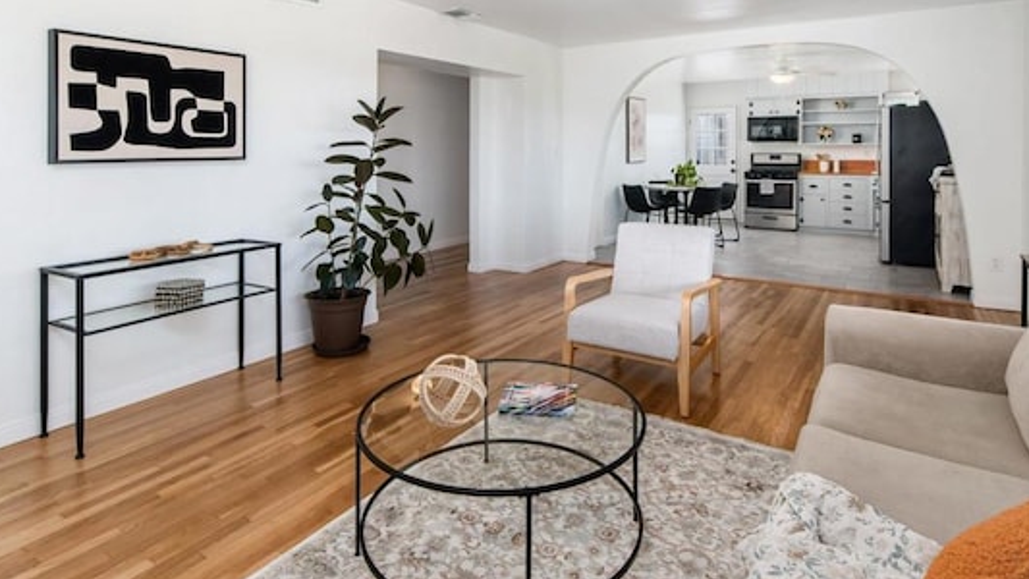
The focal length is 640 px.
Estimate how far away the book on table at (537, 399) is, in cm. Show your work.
Opposite edges: (499, 400), (576, 402)
True size ≈ 29.9 cm
Apparent size = √((576 - 499)² + (402 - 400)²) = 77 px
Distance from the camera = focal length × true size / apparent size = 640 × 29.9 / 77 = 248.5 cm
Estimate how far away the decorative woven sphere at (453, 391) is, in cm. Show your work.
Opposite edges: (411, 390), (486, 390)
True size ≈ 25.7 cm
Apparent size = 486 - 411 = 75 px
Distance from the camera = focal length × true size / apparent size = 640 × 25.7 / 75 = 219.3 cm
